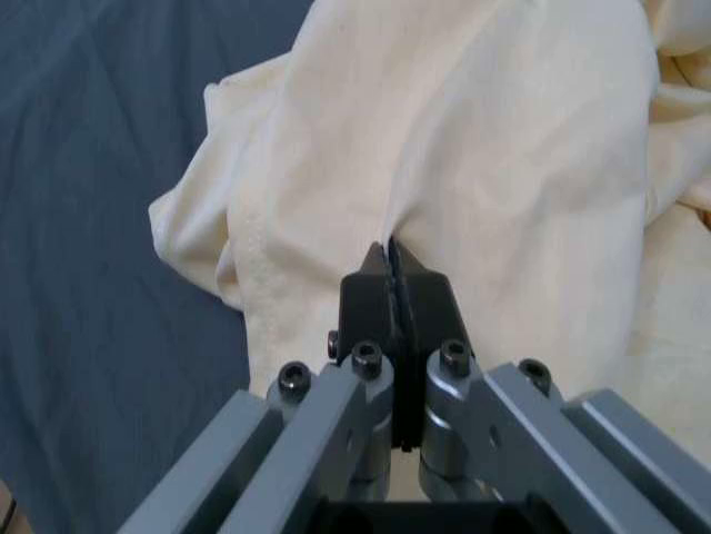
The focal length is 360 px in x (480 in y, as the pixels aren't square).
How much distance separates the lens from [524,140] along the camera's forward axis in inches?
6.25

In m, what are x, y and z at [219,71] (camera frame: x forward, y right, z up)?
(0.238, -0.087, 0.096)

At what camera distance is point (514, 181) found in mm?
156

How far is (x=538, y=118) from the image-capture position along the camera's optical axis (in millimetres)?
160

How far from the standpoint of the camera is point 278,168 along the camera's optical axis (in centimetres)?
15.8

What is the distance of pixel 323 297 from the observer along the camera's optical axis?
159mm

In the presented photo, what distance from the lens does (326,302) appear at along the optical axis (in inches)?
6.29

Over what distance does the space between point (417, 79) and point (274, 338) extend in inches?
4.34

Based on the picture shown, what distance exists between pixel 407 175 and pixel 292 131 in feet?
0.17

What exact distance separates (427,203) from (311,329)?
6.5 cm

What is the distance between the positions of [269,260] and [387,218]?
0.175 feet

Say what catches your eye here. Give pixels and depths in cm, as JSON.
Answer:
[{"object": "cream garment", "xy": [501, 144], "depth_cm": 15.9}]

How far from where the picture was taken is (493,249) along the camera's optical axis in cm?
15.4

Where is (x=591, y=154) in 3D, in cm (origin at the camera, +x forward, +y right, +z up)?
(15.1, 10.1, 3.5)

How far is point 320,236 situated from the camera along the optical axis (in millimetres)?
157
